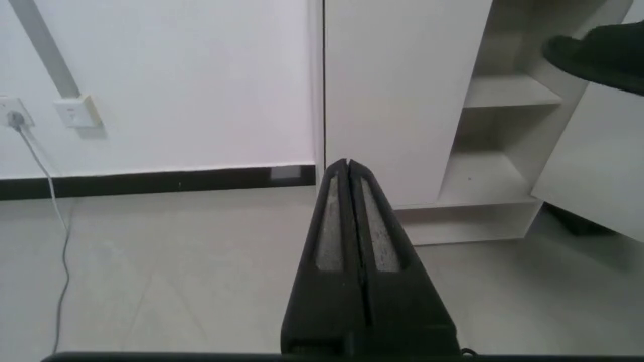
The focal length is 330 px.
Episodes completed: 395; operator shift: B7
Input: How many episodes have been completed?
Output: 395 episodes
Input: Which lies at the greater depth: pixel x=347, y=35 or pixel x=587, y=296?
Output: pixel x=587, y=296
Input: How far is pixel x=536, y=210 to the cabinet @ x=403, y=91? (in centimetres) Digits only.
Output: 38.8
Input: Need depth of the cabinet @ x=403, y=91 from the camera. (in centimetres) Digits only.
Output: 43.0
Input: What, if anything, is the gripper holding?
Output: The gripper is not holding anything.
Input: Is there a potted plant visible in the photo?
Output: No, there is no potted plant in view.
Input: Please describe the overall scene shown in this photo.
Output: The photo shows an indoor area with a white wall, a dark baseboard and a pale floor. On the right stands a light-coloured cabinet with an open door revealing its shelves, while on the left a white cable runs down from a wall outlet. A dark gripper extends into the view from the bottom centre, and part of a dark object appears at the upper right.
